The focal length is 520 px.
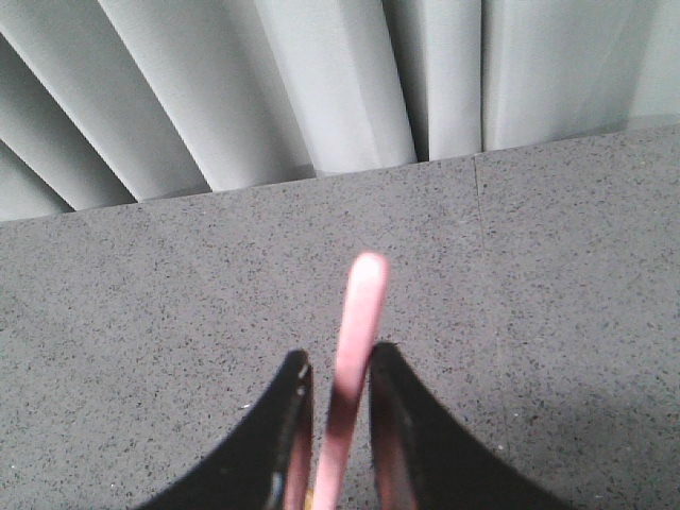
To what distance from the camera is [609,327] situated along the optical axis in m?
0.298

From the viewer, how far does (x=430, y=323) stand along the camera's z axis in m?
0.330

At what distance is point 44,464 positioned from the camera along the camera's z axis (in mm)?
340

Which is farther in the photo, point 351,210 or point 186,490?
point 351,210

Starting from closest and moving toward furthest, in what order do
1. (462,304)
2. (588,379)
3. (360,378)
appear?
(360,378) → (588,379) → (462,304)

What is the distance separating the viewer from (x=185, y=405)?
0.340 m

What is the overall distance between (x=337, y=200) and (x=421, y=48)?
0.129 metres

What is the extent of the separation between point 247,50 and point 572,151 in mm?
256

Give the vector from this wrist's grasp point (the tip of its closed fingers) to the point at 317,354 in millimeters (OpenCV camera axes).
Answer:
(-15, 40, 221)

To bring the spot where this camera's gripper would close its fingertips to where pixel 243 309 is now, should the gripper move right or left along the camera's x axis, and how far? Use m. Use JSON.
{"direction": "left", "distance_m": 0.070}

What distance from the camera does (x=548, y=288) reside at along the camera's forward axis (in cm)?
32.3

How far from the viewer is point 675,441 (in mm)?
254

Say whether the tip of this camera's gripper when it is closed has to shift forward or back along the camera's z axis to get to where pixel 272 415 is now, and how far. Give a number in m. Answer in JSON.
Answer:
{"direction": "back", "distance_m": 0.033}

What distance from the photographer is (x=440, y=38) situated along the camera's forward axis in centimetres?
34.2

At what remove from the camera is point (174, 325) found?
1.260ft

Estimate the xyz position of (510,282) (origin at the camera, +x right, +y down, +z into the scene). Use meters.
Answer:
(0.110, 0.025, 0.333)

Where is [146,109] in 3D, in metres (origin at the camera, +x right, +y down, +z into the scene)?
(-0.164, -0.114, 0.453)

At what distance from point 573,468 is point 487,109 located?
24.7 centimetres

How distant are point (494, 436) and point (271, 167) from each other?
0.298 m

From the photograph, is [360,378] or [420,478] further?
[360,378]

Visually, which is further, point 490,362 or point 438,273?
point 438,273

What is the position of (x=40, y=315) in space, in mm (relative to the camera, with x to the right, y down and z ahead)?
(-241, 59, 431)

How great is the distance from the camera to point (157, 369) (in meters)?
0.364

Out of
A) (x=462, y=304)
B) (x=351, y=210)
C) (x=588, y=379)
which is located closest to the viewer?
(x=588, y=379)

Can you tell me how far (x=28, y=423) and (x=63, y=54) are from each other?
0.267 metres

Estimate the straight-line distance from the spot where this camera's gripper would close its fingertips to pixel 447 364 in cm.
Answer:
20.7

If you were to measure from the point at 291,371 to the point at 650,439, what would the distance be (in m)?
0.238
